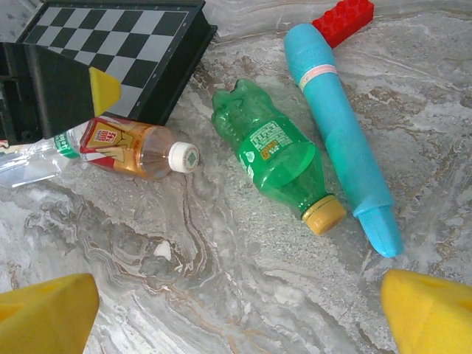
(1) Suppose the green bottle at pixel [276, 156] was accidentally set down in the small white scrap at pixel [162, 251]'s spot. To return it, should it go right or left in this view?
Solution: Right
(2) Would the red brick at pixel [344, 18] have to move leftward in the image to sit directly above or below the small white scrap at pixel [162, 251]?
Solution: Yes
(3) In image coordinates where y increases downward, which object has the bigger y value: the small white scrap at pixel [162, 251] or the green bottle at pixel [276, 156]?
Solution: The small white scrap
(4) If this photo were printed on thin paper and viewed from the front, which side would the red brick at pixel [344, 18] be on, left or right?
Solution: Right
